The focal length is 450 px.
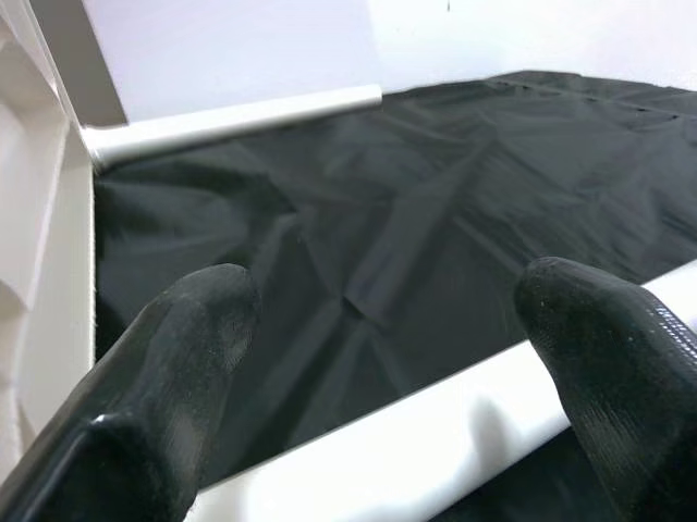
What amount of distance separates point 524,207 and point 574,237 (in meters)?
0.054

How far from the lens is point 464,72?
2.692ft

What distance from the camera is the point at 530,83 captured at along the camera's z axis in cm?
80.2

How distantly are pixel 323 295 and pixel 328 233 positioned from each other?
0.073 metres

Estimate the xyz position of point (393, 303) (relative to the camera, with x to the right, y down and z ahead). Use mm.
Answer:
(24, 26, 261)

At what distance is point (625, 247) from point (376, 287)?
0.183 m

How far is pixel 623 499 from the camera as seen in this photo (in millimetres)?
69

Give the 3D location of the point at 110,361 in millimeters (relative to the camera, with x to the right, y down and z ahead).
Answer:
(-34, 14, 62)

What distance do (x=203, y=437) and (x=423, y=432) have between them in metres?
0.087

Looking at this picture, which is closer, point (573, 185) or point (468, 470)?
point (468, 470)

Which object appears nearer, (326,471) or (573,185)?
(326,471)

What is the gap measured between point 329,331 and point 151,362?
0.601 ft

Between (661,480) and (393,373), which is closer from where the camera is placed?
(661,480)

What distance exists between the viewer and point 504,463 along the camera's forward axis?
143 millimetres

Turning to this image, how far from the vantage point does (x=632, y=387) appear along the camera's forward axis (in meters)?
0.065

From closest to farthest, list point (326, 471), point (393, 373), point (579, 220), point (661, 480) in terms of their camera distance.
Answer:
point (661, 480)
point (326, 471)
point (393, 373)
point (579, 220)

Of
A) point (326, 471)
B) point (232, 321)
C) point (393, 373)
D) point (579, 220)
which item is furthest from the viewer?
point (579, 220)

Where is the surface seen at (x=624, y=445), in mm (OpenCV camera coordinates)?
(42, 28, 68)

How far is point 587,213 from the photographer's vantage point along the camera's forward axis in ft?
1.166

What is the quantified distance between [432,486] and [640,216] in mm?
314

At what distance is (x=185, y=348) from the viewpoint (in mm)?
66

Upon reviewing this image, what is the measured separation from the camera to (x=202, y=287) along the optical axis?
0.264ft

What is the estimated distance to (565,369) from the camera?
0.083m
